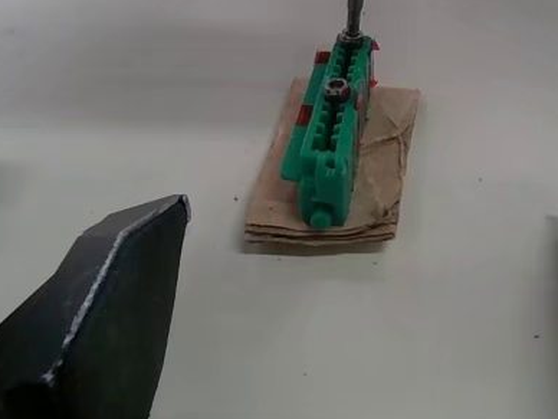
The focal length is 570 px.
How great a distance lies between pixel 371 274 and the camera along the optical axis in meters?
0.103

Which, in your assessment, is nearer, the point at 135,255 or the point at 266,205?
the point at 135,255

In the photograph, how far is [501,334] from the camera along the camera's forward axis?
0.307 ft

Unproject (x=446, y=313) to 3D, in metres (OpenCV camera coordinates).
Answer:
(0.029, 0.018, 0.097)

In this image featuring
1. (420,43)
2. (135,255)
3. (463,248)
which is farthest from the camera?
(420,43)

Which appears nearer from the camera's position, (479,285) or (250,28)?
(479,285)

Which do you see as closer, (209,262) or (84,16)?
(209,262)

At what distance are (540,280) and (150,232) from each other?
2.69 inches

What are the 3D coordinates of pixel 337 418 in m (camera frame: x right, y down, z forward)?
(0.009, 0.032, 0.087)

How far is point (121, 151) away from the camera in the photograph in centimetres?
12.7

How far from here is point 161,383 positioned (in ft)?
0.304

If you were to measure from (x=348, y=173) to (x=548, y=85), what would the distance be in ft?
0.218

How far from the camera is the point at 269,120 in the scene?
0.430 ft

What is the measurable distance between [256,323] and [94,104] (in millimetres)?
72

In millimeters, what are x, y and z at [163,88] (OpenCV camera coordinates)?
(-28, -30, 140)

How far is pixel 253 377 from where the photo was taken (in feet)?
0.303

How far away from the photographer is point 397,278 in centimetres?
10.2

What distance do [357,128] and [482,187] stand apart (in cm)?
2.9

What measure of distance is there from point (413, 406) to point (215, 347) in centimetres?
3.3

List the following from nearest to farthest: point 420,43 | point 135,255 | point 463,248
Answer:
point 135,255, point 463,248, point 420,43

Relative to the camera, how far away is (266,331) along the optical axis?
0.319 feet

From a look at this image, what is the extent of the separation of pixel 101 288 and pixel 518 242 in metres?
0.075

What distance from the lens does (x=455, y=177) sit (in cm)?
11.6
